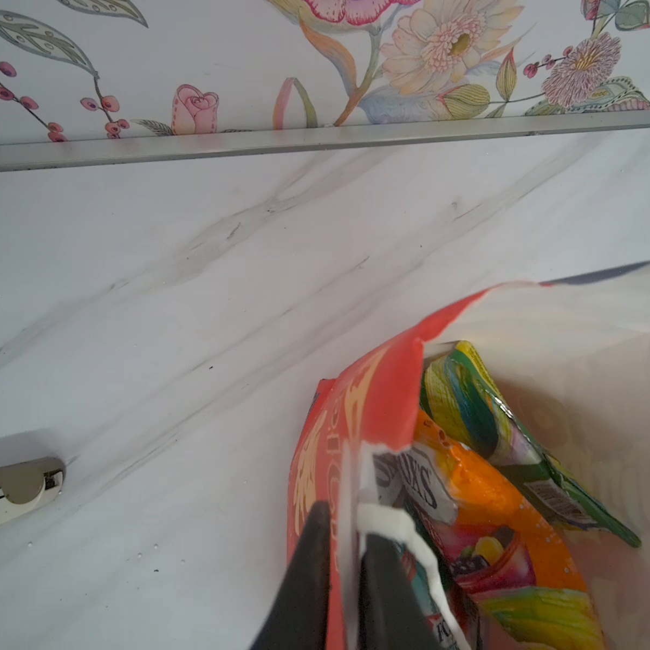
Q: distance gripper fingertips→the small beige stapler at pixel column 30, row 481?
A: 28.3 cm
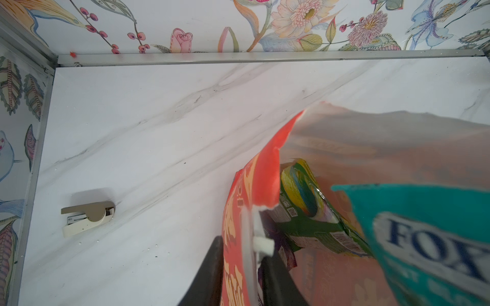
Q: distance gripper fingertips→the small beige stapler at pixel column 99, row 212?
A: 27.4 cm
